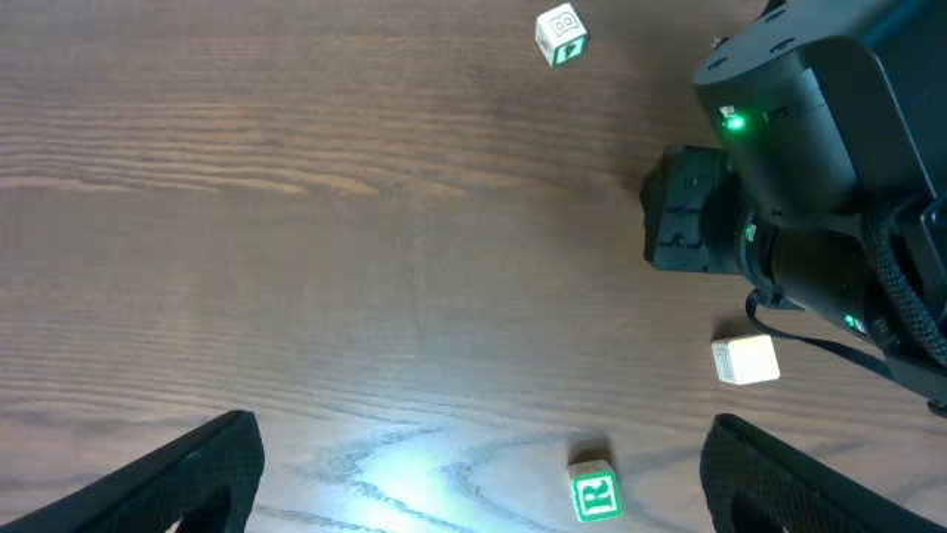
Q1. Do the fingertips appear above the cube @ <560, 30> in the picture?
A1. No.

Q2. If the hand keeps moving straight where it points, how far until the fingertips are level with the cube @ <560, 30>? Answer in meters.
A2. About 0.344 m.

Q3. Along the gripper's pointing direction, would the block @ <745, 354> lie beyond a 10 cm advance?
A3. yes

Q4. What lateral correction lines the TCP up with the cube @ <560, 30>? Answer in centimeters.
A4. For the cube @ <560, 30>: 6.4 cm to the right.

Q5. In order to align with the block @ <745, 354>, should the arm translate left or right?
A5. Pretty sure it's right.

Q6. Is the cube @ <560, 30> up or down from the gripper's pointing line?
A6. To aim directly at the cube @ <560, 30>, the end effector must shift, in its own frame, up.

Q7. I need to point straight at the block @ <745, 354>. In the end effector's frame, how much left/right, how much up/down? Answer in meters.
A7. The sideways and vertical offset from the gripper's axis to the block @ <745, 354> is 0.184 m to the right and 0.126 m down.

